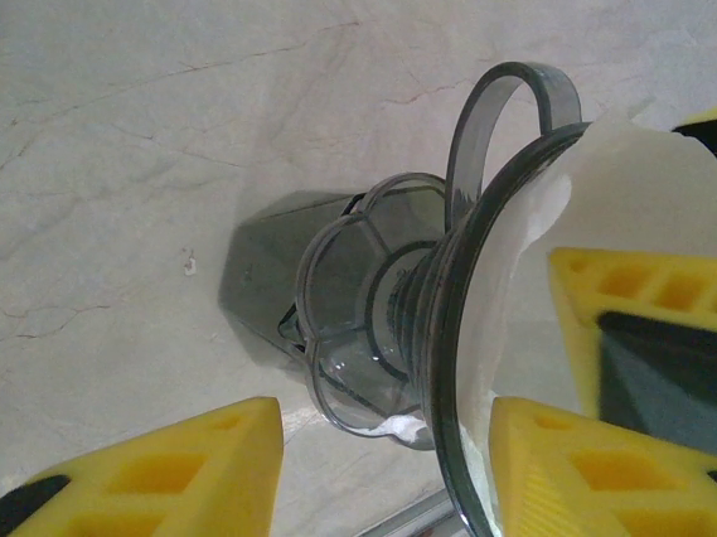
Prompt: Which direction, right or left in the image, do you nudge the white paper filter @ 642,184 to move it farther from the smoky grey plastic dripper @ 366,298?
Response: right

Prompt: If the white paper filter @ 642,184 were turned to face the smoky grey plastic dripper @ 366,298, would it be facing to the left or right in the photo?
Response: left

